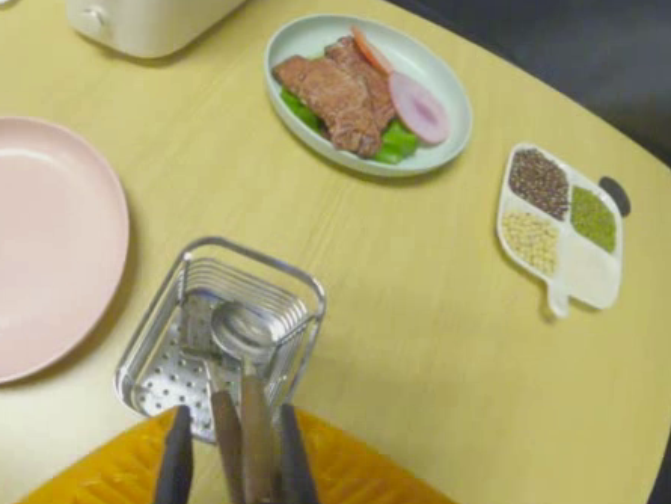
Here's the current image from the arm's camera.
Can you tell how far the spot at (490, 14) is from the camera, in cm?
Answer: 55.7 centimeters.
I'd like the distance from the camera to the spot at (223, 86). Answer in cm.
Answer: 40.7 centimeters.
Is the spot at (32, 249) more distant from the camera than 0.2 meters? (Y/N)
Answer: Y.
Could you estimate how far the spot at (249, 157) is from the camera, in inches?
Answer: 15.1 inches.
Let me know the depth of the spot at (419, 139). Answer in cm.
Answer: 42.4 centimeters.
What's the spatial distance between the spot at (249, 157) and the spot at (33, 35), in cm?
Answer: 26.7 centimeters.
